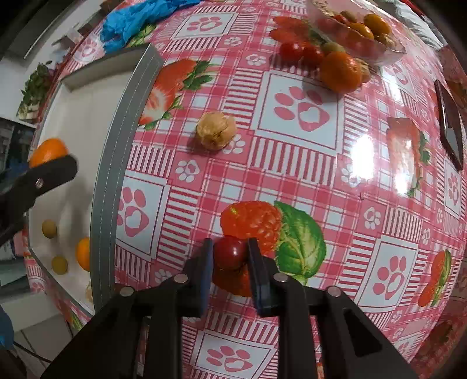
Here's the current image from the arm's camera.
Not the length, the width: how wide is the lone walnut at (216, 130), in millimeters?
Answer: 31 millimeters
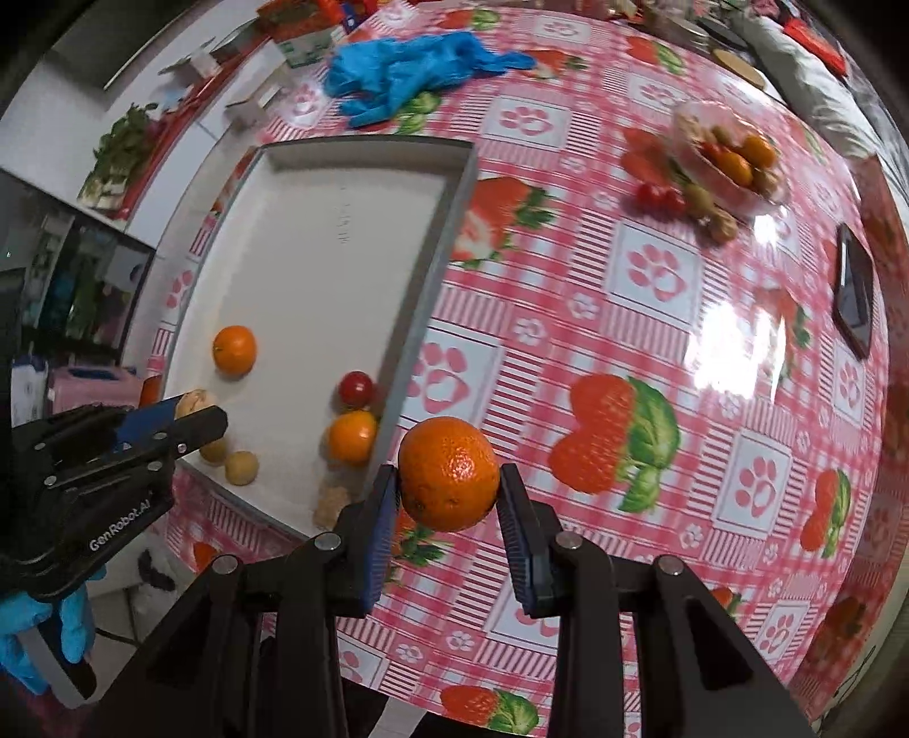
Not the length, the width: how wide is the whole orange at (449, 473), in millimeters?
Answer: 30 millimeters
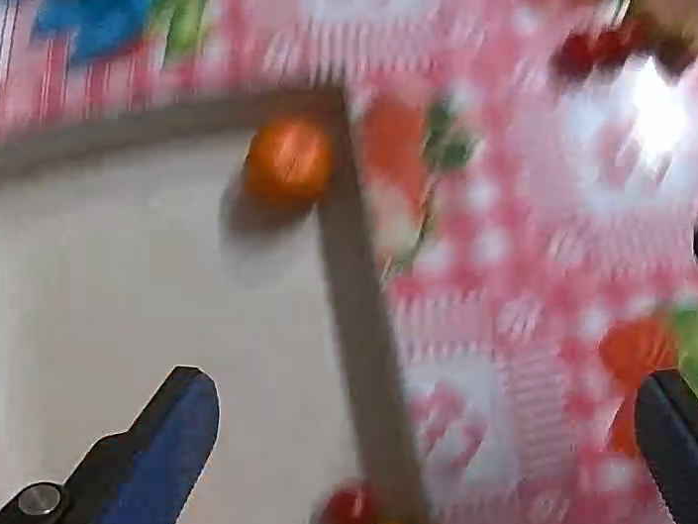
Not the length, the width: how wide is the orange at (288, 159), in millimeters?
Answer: 38 millimeters
